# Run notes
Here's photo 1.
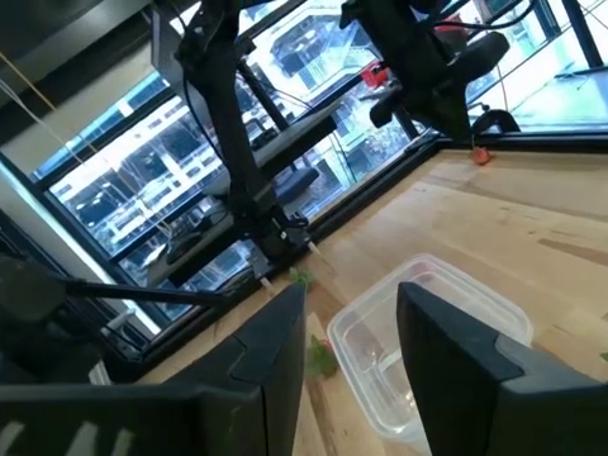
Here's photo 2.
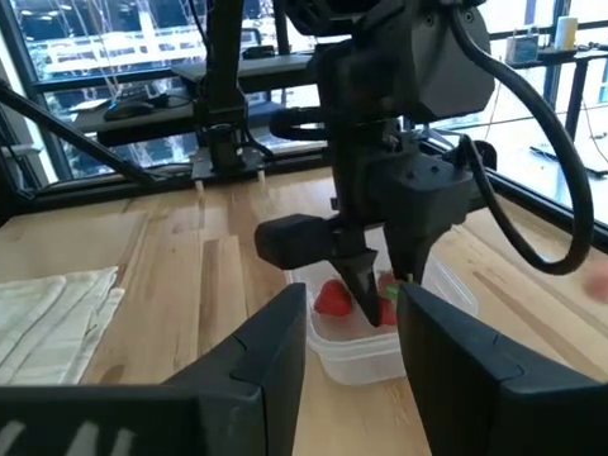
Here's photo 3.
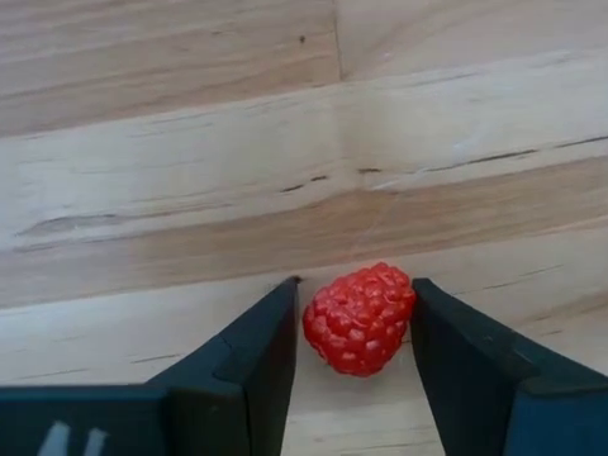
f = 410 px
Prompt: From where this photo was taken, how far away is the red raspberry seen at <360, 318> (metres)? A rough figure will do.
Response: 0.1 m

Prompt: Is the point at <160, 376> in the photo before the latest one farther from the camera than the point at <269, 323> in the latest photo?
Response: yep

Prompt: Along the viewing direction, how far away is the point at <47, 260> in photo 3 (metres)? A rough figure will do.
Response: 0.1 m

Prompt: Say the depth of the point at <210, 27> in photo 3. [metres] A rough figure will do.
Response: 0.1 m

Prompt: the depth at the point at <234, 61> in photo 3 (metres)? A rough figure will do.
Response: 0.1 m

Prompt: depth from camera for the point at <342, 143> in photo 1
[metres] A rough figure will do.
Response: 3.4 m

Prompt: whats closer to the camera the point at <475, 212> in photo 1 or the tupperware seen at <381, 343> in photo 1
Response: the tupperware seen at <381, 343> in photo 1

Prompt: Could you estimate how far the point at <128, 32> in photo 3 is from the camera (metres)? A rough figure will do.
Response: 0.1 m

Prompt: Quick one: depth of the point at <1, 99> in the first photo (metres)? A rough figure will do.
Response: 3.2 m

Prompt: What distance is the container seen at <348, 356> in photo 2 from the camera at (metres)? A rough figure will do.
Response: 0.3 m

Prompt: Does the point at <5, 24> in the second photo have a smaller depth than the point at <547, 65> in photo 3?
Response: nope

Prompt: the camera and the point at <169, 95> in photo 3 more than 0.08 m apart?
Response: yep

